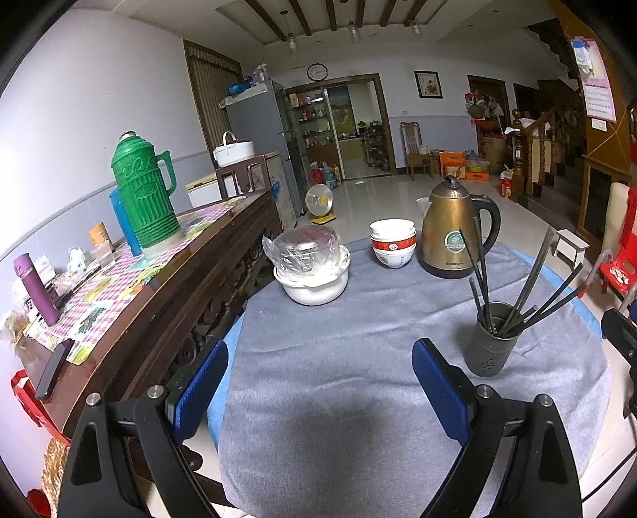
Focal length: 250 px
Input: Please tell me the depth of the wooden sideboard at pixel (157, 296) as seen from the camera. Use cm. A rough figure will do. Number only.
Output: 35
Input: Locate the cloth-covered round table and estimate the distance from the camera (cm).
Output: (358, 399), 34 centimetres
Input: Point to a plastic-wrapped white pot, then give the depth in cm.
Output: (313, 271), 50 centimetres
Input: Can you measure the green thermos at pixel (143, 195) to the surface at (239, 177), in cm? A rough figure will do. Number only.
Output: 117
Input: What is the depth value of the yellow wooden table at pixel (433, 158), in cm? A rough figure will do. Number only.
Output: can't see any yellow wooden table
